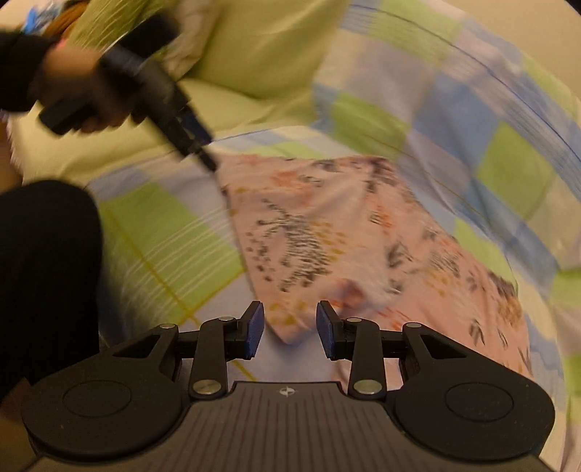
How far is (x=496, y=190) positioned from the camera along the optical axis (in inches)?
16.97

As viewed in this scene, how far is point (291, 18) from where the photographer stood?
0.497 m

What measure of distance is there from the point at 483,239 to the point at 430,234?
8.17 inches

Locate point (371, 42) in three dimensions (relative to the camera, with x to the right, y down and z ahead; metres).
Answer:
(0.168, -0.423, 0.425)

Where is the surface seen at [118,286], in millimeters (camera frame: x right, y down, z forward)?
(-151, 35, 202)

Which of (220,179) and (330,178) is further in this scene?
(330,178)

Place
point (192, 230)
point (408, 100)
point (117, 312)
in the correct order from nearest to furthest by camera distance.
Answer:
point (117, 312)
point (192, 230)
point (408, 100)

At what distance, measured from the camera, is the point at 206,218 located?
0.263m

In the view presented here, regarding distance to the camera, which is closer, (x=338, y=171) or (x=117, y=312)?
(x=117, y=312)

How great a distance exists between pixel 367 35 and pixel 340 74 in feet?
0.368

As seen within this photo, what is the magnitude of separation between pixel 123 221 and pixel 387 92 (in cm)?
51.5

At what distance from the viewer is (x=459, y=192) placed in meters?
0.475

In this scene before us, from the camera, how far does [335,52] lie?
1.551 ft

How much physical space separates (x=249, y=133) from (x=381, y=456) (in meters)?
0.511

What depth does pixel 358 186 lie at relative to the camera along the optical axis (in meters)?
0.404

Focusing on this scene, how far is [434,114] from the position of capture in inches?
16.98

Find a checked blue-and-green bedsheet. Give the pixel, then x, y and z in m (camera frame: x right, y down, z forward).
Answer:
[454,109], at (0.317, -0.267, 0.406)

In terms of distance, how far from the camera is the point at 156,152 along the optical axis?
359 millimetres
